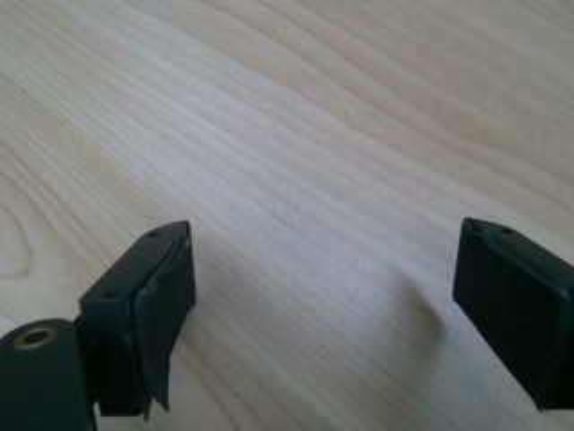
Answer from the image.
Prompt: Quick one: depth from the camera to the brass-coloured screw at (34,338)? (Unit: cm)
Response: 6.2 cm

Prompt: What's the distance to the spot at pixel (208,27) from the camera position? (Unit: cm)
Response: 15.4 cm

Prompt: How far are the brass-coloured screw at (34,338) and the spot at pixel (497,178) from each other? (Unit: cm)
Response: 13.9 cm

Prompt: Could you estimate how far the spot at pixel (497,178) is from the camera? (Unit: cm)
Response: 13.5 cm

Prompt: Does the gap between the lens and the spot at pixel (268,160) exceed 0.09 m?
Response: yes

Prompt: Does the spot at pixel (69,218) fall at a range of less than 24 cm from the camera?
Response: yes

